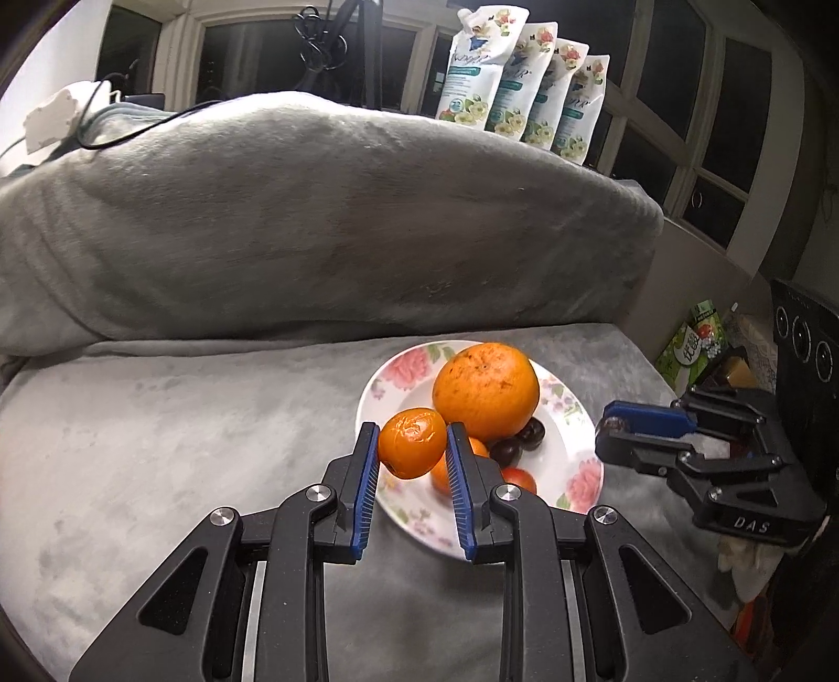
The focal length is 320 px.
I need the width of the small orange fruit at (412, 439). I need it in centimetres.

about 2.5 centimetres

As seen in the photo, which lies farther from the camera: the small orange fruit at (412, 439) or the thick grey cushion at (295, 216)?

the thick grey cushion

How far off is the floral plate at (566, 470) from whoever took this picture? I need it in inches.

about 8.0 inches

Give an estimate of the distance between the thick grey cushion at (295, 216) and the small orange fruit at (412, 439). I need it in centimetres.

about 17.2 centimetres

